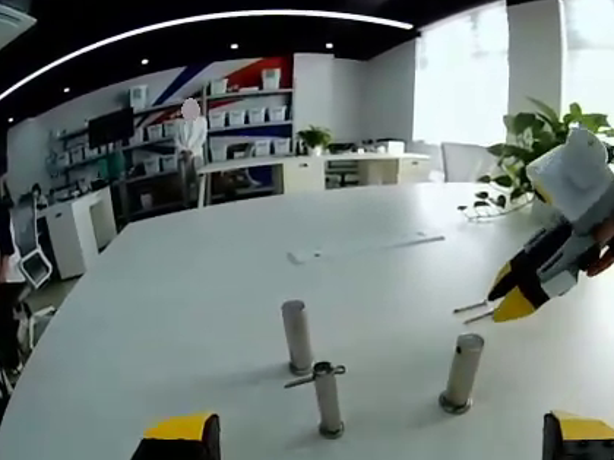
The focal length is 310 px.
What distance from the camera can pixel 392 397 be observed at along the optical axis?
20.9cm

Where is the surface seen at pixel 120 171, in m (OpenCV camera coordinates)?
(-2.586, -0.890, 3.651)

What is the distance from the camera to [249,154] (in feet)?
16.589

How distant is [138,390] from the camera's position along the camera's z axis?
0.233 m

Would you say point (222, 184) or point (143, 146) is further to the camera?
point (143, 146)

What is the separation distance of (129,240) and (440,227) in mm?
777

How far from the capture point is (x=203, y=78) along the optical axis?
496.0 centimetres

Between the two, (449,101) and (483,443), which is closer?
(483,443)

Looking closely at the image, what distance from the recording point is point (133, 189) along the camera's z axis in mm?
4882

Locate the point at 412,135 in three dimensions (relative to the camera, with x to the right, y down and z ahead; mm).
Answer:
(1471, -1433, 4196)

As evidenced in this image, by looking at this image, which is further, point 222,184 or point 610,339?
point 222,184

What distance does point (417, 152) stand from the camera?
4.137m

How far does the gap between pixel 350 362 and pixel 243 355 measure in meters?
0.104

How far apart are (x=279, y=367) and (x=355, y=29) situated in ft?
18.643

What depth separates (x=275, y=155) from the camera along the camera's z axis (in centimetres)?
509.2

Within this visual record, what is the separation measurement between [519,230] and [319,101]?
5.134m

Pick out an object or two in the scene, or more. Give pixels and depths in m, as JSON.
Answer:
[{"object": "table", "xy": [383, 262], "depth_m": 0.468}]

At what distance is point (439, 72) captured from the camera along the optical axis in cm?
348.2
